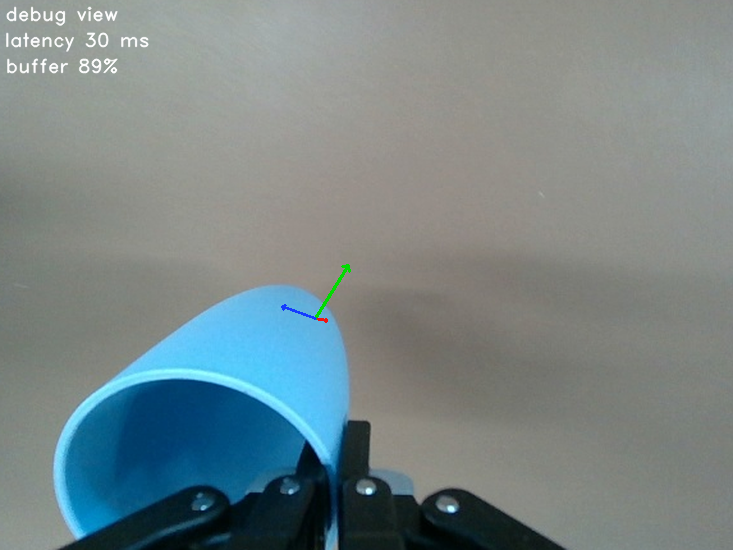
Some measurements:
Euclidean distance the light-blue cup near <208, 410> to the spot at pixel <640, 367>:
12.8in.
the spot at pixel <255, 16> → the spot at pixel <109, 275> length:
8.3in.
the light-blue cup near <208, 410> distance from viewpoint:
7.3in.
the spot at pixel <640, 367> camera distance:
14.5in.
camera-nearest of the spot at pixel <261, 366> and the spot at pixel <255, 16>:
The spot at pixel <261, 366>.
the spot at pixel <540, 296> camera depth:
14.1in.
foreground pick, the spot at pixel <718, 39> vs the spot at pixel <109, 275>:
The spot at pixel <718, 39>.
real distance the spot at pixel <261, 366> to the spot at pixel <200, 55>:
10.7in.
